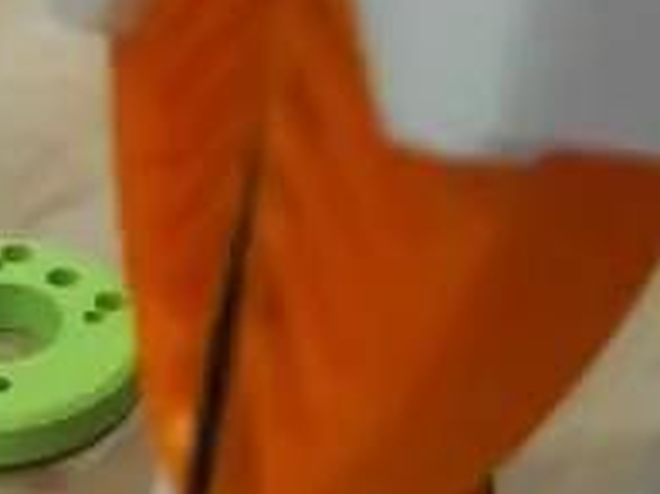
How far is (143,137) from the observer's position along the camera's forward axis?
0.164m

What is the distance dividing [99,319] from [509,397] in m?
0.287

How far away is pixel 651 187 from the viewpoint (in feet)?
0.361

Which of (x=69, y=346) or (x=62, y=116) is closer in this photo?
(x=69, y=346)

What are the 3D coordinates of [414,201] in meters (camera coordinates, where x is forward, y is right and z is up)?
(0.114, 0.008, 0.004)

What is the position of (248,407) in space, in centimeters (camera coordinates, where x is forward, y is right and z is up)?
(13.6, -0.9, -1.8)

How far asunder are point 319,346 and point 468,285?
0.069ft

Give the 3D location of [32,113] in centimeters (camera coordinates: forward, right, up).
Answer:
(52.5, -11.9, 5.4)

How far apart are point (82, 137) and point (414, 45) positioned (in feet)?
1.401

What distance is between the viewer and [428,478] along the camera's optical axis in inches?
5.13

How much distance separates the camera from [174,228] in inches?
6.31

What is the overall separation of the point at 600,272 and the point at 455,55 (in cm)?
2.9

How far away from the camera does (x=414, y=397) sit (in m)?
0.120

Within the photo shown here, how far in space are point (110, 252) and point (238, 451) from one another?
1.072ft

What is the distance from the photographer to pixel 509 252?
0.109 meters

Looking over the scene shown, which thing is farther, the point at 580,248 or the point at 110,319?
the point at 110,319

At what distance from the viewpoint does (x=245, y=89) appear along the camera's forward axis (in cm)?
15.1

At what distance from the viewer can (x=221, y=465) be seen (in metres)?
0.140

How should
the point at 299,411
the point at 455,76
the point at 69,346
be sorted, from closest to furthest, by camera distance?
the point at 455,76 → the point at 299,411 → the point at 69,346

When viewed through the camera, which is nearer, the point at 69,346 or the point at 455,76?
the point at 455,76

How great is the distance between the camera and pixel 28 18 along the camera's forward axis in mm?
589

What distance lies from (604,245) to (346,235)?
2.5 cm

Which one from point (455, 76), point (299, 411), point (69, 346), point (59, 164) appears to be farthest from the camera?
point (59, 164)
